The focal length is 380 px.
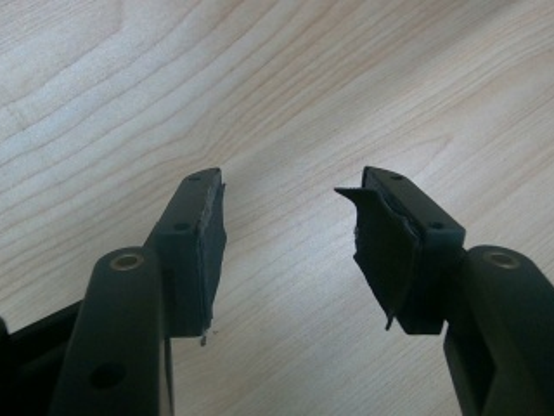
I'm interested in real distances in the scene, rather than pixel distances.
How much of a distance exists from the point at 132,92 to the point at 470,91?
163mm

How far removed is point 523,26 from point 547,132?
57mm

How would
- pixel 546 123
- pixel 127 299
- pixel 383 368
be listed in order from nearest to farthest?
pixel 127 299, pixel 383 368, pixel 546 123

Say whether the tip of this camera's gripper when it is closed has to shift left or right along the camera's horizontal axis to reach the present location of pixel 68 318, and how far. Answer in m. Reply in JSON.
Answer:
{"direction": "left", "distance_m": 0.042}

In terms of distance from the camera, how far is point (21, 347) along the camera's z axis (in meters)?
0.066

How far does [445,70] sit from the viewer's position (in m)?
0.189

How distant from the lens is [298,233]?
0.172m

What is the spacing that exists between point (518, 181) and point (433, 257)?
0.148 meters

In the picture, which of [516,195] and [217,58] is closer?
[217,58]

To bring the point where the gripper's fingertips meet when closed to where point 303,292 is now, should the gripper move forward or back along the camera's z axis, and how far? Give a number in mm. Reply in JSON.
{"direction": "forward", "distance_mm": 64}

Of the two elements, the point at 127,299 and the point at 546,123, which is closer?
the point at 127,299

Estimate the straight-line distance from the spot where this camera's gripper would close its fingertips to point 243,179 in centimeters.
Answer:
6.3

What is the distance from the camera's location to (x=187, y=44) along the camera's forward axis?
16.6cm

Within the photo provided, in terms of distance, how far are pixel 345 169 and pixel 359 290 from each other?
0.188 feet

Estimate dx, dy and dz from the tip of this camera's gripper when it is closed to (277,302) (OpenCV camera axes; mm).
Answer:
(-1, 47, 62)

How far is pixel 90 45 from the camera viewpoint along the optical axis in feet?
0.518

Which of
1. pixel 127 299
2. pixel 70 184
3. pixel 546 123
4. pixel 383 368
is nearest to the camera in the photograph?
pixel 127 299

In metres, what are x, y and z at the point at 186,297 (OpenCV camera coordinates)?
(-0.020, 0.020, 0.084)

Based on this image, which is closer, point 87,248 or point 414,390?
point 87,248

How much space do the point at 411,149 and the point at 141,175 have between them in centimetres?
12.7

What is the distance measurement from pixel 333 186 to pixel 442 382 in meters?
0.110

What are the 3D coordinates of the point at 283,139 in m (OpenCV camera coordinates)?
(0.003, -0.031, 0.172)

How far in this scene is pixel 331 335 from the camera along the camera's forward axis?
174 mm

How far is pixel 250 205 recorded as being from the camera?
16.9 centimetres

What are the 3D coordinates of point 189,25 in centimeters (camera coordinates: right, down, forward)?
(-3.9, -8.1, 16.6)

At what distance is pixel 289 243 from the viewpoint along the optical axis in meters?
0.171

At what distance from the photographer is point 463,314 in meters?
0.076
